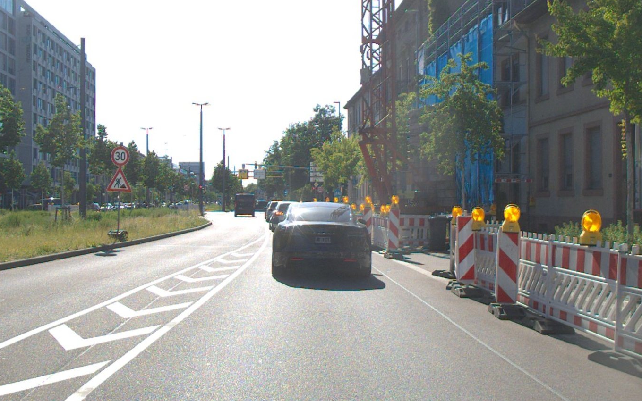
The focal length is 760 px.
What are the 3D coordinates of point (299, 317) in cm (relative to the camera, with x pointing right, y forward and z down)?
(-29, 1000, 146)

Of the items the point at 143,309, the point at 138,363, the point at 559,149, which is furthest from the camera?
the point at 559,149

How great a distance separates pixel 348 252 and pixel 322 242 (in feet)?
1.72

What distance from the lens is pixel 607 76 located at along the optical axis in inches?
592

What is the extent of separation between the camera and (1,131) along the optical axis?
84.0 ft

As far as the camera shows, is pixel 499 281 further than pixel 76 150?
No

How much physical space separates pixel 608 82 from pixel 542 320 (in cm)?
710

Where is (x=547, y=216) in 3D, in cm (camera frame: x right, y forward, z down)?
(869, 2963, 58)

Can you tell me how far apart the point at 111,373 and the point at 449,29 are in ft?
111

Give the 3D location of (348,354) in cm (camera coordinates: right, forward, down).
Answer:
(28, 761, 146)

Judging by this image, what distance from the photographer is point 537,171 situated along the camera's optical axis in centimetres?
3061

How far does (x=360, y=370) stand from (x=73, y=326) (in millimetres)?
3833

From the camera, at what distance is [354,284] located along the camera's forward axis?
45.7 ft

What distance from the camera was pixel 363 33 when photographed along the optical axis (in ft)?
104

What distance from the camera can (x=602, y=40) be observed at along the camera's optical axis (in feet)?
48.9

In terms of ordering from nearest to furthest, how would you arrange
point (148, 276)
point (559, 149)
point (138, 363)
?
point (138, 363) < point (148, 276) < point (559, 149)

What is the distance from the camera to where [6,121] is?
2549cm

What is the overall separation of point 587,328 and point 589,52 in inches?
331

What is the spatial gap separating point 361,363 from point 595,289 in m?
2.86

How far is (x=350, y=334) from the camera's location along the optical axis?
28.7 feet

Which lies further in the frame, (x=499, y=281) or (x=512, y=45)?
(x=512, y=45)

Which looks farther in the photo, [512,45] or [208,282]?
[512,45]

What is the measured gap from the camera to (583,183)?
1041 inches
